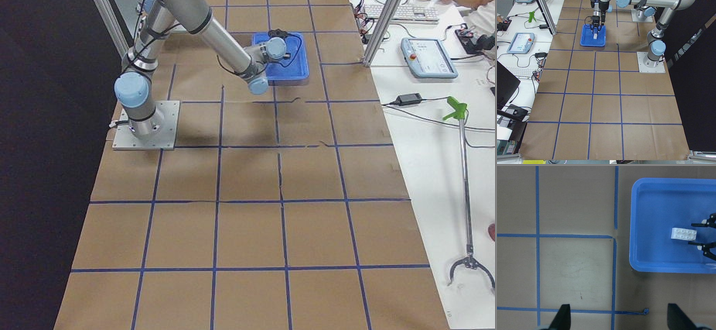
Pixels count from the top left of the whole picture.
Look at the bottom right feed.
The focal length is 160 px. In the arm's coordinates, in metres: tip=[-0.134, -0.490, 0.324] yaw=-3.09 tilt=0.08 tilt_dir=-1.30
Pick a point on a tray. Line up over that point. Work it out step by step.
Tray: at (658, 210)
Spot straight below the gripper: (614, 263)
Gap right in the image ≈ 0.134 m
Gap up in the image ≈ 0.156 m
Image right, in the arm's axes = (cos(yaw), sin(yaw)) = (cos(-3.09), sin(-3.09)) = (-0.999, -0.052)
Image up, in the arm's axes = (-sin(yaw), cos(yaw)) = (0.052, -0.999)
Move = gap right · image right + gap up · image up = 0.134 · (-0.999, -0.052) + 0.156 · (0.052, -0.999) = (-0.126, -0.163) m
Target = tip + move = (-0.134, -0.490) + (-0.126, -0.163) = (-0.260, -0.653) m
Length of the move = √((-0.126)² + (-0.163)²) = 0.206 m
Lined up to begin with (within 0.02 m)? 0.206 ≥ 0.02, so no
